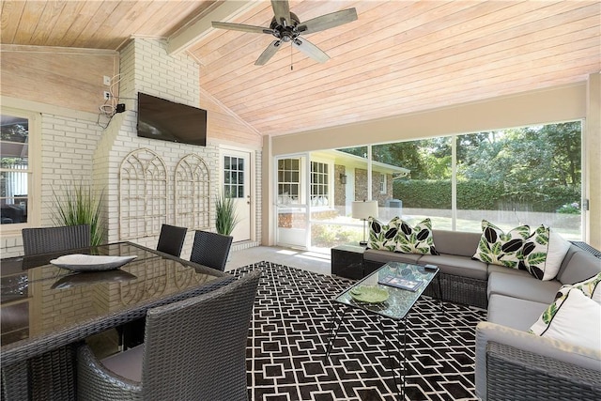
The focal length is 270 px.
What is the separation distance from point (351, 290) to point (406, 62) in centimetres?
285

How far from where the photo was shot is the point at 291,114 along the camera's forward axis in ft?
16.8

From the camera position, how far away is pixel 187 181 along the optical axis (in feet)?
14.1

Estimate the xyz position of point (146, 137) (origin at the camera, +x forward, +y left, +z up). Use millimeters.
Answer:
(3754, 2111, 865)

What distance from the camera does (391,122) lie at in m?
4.59

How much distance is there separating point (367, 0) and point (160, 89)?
2943 millimetres

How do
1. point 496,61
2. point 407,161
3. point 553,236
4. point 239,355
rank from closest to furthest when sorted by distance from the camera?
point 239,355, point 553,236, point 496,61, point 407,161

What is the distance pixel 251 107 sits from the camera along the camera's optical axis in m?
5.20

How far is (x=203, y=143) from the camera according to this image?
445 cm

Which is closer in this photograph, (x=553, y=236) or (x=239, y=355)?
(x=239, y=355)

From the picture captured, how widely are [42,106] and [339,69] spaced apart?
3.72 metres

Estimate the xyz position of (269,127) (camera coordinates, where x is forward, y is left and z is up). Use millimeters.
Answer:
(5793, 647, 1554)

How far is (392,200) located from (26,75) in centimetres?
518

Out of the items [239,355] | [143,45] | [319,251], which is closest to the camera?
[239,355]

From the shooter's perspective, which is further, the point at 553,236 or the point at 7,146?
the point at 7,146

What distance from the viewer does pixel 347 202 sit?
17.3ft

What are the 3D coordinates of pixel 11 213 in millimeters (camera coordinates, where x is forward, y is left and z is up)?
(3182, 3364, -153)

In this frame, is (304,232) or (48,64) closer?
(48,64)

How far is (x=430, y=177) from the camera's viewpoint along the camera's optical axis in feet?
14.1

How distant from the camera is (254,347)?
7.16ft

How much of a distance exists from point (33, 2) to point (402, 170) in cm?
480

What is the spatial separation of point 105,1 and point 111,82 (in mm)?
1422

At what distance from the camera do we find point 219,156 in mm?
5480
